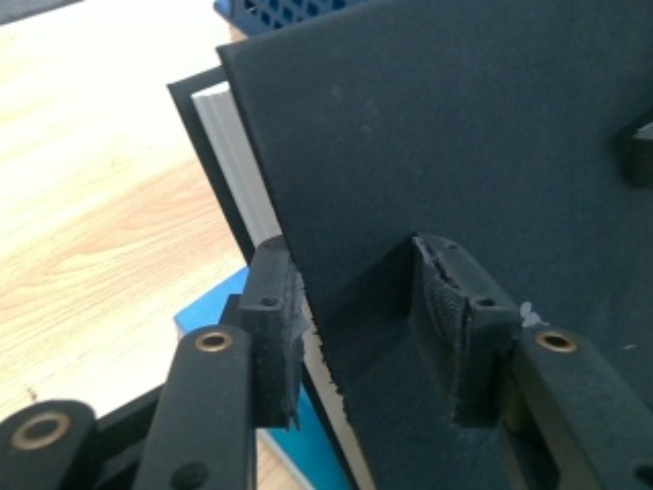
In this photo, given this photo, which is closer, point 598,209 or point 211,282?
point 598,209

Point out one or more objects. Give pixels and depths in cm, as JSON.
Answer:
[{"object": "grey page block", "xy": [235, 154], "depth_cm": 8.9}]

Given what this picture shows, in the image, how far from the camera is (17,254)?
267mm

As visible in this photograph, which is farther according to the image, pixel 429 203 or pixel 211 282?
pixel 211 282

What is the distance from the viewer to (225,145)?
0.089 meters

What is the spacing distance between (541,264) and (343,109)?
3.17 inches

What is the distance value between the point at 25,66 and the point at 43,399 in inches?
10.73

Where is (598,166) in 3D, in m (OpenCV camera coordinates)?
(0.080, -0.023, 0.132)

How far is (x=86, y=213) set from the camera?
0.290 m

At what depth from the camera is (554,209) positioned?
0.412 feet

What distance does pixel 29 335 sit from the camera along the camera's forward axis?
24.4cm

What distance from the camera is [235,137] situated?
0.284 feet

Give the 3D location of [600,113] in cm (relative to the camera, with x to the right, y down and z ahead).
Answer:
(7.7, -3.7, 12.6)

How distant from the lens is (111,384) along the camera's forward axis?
0.240 metres

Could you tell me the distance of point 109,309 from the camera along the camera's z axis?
261 millimetres

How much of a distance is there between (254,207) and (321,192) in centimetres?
1.7

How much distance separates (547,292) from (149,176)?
27.2cm

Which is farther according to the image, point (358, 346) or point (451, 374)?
point (358, 346)
